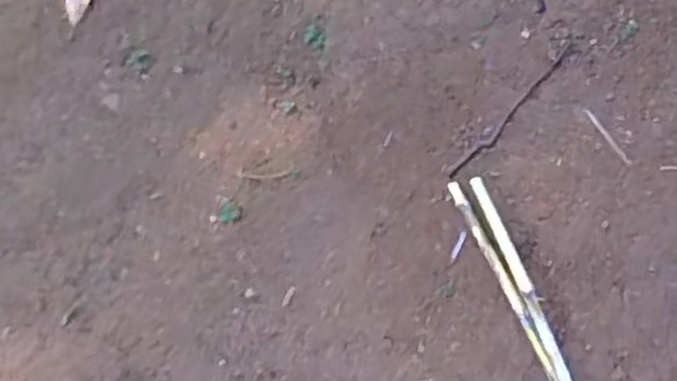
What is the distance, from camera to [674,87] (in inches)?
33.97

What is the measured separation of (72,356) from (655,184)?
2.334 ft

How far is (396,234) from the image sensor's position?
0.931 m

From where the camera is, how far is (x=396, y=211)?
3.068ft

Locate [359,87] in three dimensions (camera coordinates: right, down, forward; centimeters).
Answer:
(2.8, -12.8, 95.9)

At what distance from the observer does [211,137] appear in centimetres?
100.0

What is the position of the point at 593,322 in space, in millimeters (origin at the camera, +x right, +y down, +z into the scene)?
(295, 154, 862)

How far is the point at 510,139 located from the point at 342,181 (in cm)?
21.0

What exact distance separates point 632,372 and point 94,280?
64.3 cm

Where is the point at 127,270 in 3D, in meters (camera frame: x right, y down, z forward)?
(-0.239, 0.091, 1.008)

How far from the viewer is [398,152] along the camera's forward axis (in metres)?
0.944

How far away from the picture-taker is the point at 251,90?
99.6 centimetres

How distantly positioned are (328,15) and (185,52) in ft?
0.617

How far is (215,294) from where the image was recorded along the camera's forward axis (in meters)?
0.978

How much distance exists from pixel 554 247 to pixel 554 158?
0.346ft

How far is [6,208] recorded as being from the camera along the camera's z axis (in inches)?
41.44

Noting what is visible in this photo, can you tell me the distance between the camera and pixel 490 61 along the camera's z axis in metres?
0.918

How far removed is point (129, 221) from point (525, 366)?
509 mm
